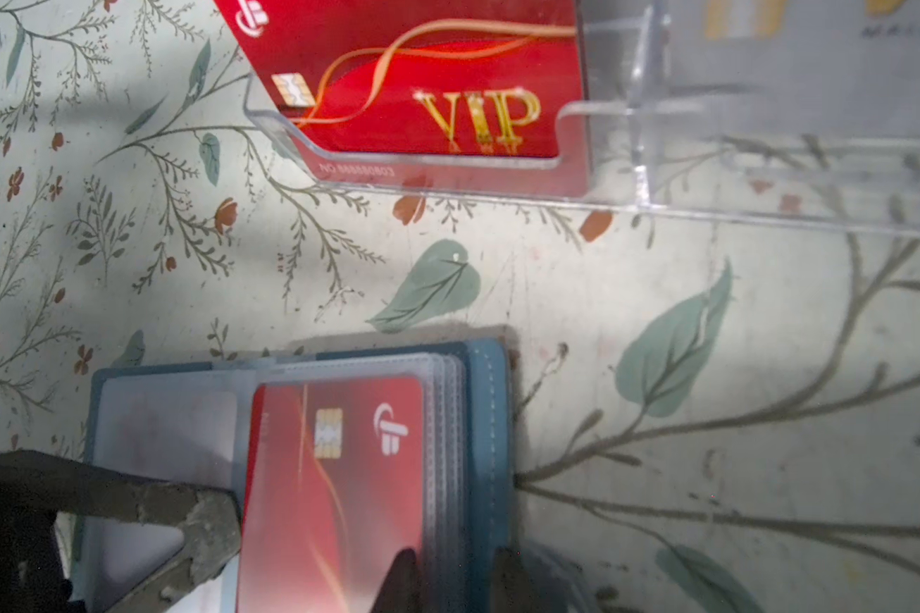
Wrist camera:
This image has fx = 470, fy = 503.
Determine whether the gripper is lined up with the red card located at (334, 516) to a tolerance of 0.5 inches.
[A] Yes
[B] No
B
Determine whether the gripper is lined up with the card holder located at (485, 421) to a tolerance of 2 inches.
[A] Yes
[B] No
A
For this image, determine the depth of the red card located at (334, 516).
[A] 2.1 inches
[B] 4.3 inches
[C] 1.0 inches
B
